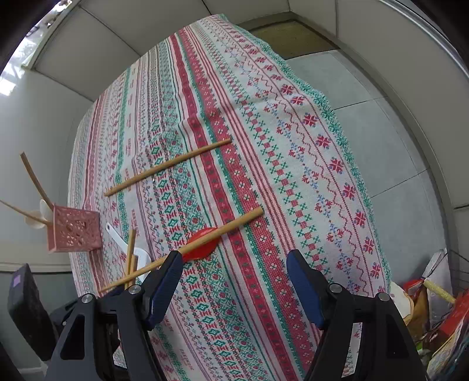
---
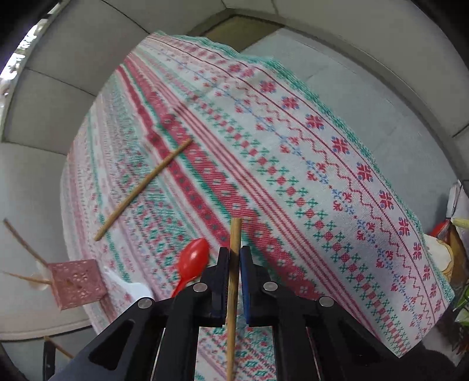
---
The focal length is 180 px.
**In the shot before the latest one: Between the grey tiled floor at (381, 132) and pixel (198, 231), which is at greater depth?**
the grey tiled floor at (381, 132)

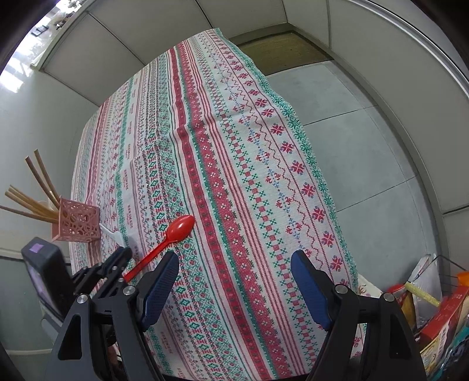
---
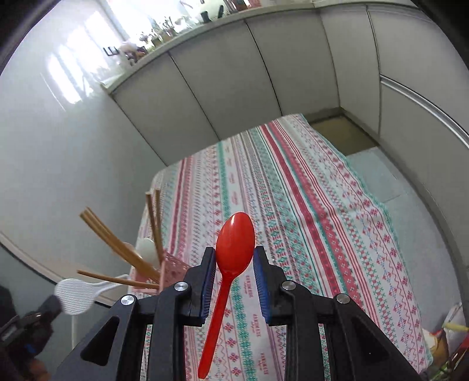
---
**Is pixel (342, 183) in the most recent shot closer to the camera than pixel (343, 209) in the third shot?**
yes

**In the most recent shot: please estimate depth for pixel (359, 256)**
about 24.2 cm

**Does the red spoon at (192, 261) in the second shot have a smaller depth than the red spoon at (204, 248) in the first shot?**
yes

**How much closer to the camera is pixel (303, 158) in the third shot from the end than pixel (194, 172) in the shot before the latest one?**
10.6 cm

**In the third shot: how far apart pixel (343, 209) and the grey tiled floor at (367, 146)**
about 23.4 cm

